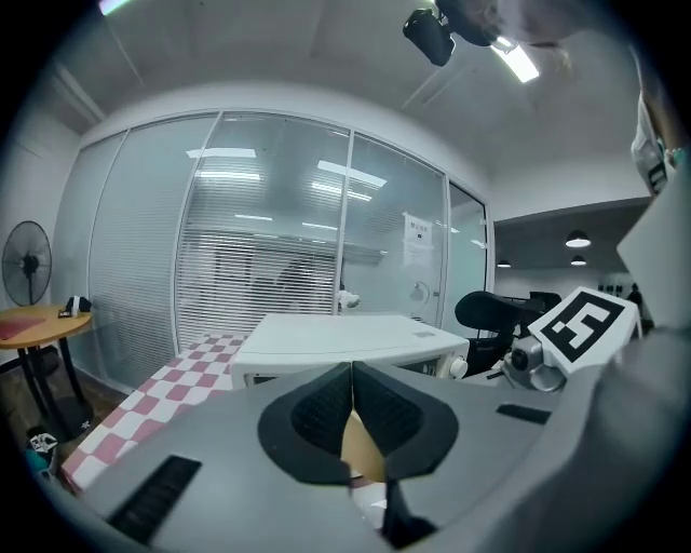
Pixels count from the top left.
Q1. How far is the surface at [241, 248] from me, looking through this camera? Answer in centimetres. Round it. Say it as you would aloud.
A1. Ninety centimetres.

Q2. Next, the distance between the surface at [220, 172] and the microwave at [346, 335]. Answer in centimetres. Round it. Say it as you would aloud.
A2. One hundred twenty-nine centimetres.

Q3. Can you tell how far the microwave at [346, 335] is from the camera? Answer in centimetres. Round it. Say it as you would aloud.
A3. Thirty centimetres.

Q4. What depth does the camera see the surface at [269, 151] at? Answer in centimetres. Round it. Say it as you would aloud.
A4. Ninety-one centimetres.

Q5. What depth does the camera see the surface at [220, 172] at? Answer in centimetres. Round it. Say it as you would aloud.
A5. Eighty-two centimetres.

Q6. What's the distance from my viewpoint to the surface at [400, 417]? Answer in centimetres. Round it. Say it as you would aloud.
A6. Six centimetres.

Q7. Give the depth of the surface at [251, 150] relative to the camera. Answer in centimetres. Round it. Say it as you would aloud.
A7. Eighty-seven centimetres.

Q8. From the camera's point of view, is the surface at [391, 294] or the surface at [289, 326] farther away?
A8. The surface at [391, 294].

